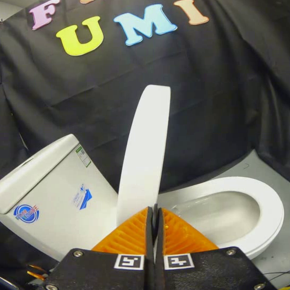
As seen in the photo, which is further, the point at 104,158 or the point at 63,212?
the point at 104,158

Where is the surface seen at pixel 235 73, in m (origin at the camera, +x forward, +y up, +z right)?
(0.952, 0.547, 0.598)

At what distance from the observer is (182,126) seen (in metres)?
1.043

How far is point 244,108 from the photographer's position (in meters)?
1.022

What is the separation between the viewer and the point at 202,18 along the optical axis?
0.848 meters

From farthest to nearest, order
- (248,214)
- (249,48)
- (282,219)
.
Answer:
(249,48)
(248,214)
(282,219)

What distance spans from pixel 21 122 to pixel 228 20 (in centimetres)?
162.4

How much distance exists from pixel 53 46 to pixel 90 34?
273mm

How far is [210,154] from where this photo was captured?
3.586ft

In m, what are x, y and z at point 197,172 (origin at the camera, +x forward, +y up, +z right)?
(1.129, -0.221, 0.355)

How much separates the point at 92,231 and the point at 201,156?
0.906m

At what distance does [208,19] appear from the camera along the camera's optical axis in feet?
2.781

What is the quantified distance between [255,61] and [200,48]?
0.371 m

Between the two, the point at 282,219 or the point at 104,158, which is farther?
the point at 104,158

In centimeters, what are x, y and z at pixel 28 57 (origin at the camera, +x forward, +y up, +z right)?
(87.8, 68.8, -85.6)

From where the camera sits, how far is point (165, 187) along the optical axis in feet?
3.804

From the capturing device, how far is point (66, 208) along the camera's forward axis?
33.1 cm

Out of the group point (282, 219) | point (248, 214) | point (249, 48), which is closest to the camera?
point (282, 219)

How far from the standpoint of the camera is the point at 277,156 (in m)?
0.838

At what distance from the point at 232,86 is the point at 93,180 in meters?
1.034

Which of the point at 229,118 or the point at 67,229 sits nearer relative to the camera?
the point at 67,229

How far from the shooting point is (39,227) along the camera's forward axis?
24.2cm

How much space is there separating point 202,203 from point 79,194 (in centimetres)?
31.9
